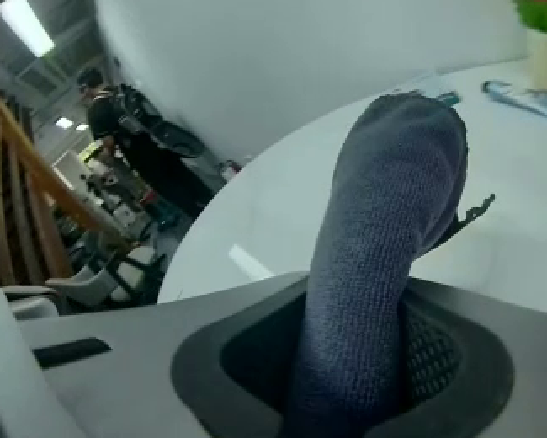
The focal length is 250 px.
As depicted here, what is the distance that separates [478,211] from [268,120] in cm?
93.5

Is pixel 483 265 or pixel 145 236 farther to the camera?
pixel 145 236

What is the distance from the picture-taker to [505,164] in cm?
17.2

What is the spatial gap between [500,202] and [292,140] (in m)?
0.439

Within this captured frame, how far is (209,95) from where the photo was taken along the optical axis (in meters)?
1.256

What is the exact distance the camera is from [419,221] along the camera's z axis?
0.081 meters

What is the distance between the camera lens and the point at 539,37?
124 millimetres

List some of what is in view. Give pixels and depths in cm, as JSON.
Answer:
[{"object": "cloth", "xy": [382, 204], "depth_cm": 8.2}]

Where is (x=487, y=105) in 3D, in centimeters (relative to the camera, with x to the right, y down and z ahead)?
(26.6, -13.3, 22.1)

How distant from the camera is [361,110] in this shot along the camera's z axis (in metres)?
0.429

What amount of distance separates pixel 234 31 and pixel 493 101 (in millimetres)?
762

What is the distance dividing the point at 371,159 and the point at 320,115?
0.688 metres

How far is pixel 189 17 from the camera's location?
0.799m

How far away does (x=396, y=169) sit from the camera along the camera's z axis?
0.085 m

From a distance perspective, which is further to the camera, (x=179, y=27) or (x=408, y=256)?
(x=179, y=27)

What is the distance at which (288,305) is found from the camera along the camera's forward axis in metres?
0.088

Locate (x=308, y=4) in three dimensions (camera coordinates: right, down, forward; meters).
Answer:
(0.049, -0.447, 0.413)

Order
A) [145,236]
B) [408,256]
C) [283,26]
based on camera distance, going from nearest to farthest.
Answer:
[408,256]
[283,26]
[145,236]
